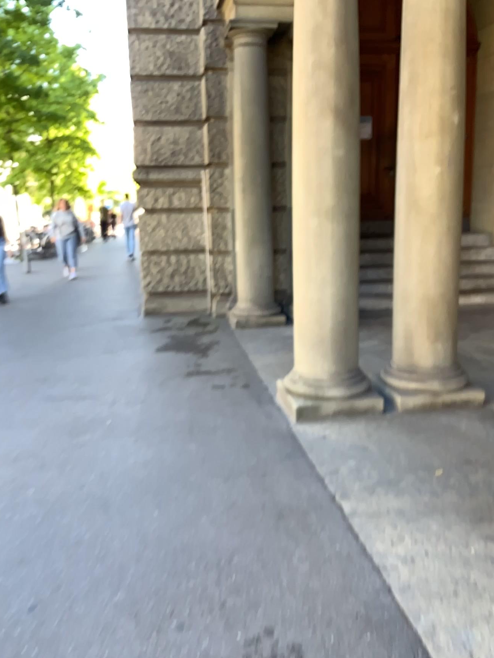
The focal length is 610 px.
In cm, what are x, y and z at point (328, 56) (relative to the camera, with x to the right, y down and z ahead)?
(47, -158, 353)

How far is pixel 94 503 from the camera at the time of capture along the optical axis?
2.93m

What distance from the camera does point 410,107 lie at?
3715mm

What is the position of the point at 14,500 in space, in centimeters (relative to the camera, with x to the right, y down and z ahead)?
(-112, 83, 301)

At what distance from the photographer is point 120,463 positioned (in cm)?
336

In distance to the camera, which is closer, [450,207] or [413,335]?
[450,207]

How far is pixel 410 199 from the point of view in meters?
3.83

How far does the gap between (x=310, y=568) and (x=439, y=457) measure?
121 cm

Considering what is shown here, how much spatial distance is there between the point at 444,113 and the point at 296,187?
1003mm

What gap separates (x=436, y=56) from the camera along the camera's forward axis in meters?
3.62

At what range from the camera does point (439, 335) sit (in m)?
3.93

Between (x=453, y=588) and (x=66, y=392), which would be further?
(x=66, y=392)

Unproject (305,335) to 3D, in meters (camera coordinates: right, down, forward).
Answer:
(0.37, 0.04, 3.87)

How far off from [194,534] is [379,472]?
1.01 m

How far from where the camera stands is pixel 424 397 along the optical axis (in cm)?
391

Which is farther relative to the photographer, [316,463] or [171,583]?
[316,463]

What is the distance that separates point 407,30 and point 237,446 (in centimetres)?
268

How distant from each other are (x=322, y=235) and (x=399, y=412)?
121 centimetres

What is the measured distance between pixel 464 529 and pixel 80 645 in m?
1.54

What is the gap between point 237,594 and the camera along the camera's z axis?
2.19 meters

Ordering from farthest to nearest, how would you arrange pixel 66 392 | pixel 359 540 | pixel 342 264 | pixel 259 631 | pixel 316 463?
pixel 66 392
pixel 342 264
pixel 316 463
pixel 359 540
pixel 259 631

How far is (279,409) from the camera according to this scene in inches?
160

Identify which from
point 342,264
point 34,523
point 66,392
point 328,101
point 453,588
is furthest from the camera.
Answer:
point 66,392
